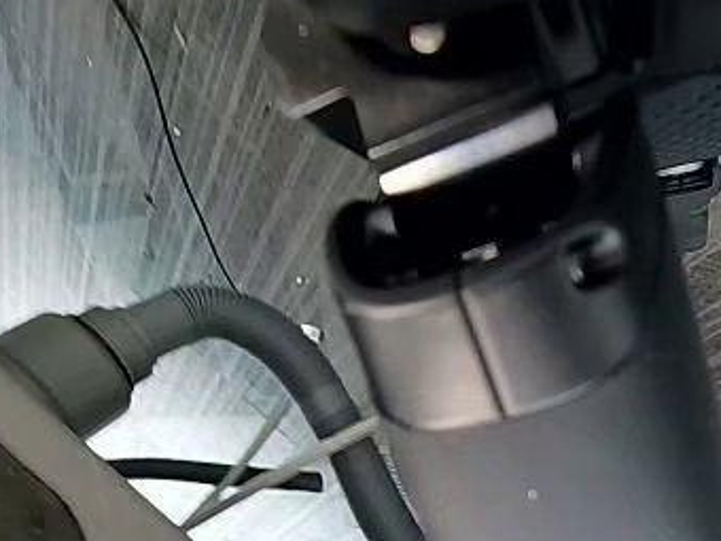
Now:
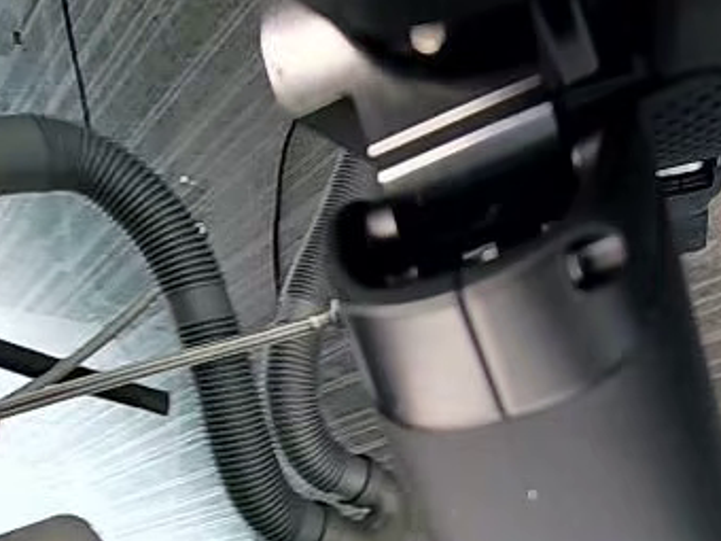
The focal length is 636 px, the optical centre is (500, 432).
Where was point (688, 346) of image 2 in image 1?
on the gripper
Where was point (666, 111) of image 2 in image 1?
on the gripper
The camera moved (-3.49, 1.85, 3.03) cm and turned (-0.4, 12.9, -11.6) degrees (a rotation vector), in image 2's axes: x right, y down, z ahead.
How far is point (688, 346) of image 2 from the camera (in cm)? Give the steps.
Same point in image 1: it moves with the camera, so can't triangulate
Depth ≈ 5.1 cm
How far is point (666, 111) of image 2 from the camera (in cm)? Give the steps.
Same point in image 1: it moves with the camera, so can't triangulate
Depth ≈ 6.1 cm
